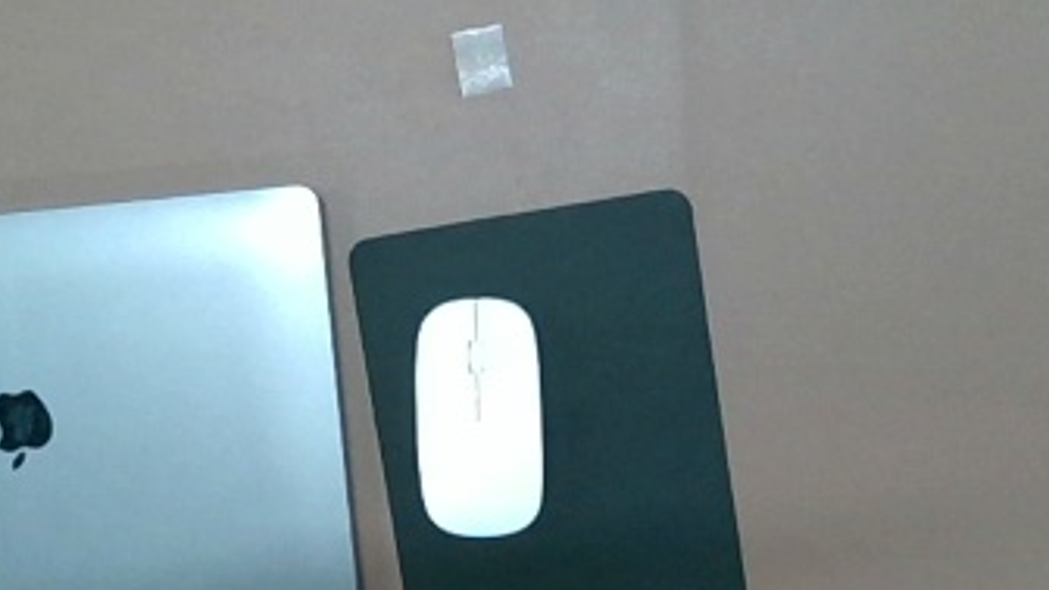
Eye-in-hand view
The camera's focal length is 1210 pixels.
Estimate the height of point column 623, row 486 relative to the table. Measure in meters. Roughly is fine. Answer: 0.00m
